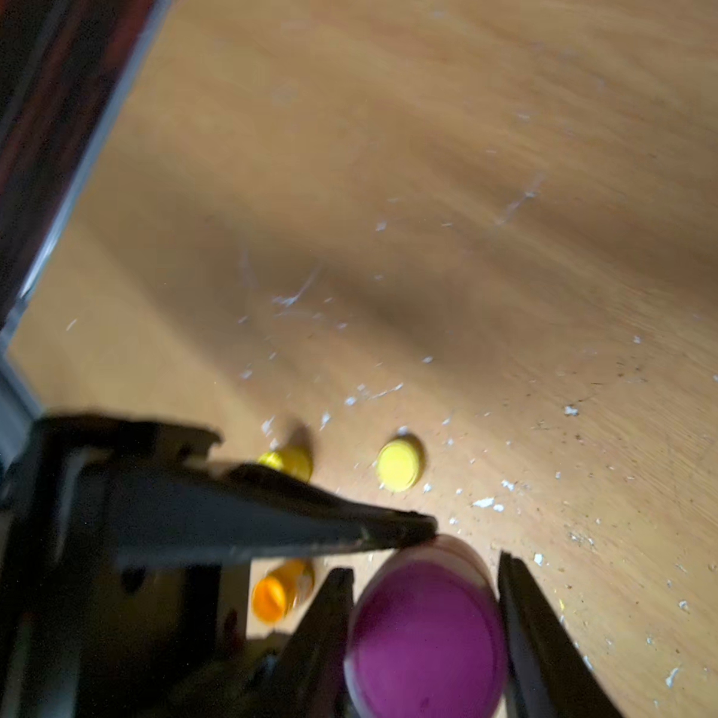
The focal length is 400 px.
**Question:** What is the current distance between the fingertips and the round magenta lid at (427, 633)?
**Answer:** 17 mm

